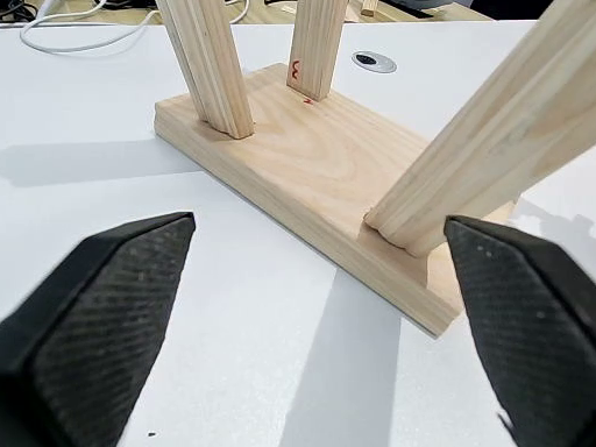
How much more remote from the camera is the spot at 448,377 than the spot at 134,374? Approximately 105 millimetres.
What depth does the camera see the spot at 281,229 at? Approximately 227 millimetres.
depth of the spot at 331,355 Approximately 177 millimetres.
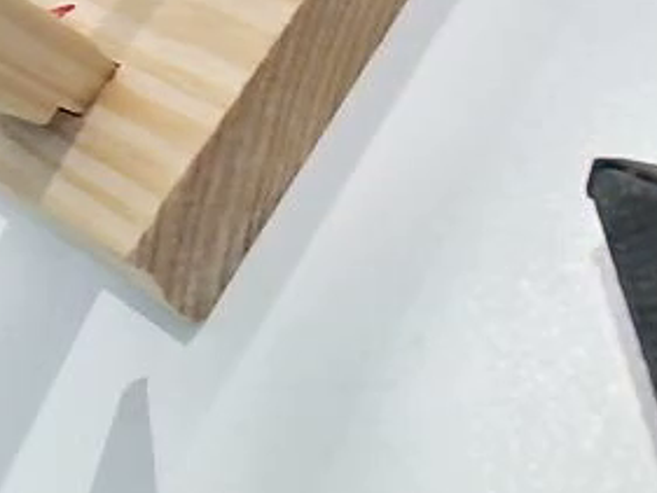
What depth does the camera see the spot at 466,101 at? Approximately 129 millimetres.
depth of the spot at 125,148 Approximately 123 millimetres.
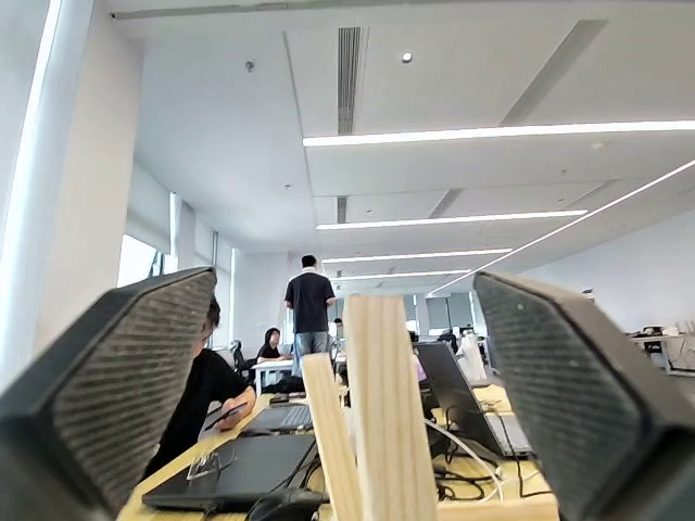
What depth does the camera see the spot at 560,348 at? Approximately 60 millimetres.
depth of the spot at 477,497 Approximately 501 millimetres.
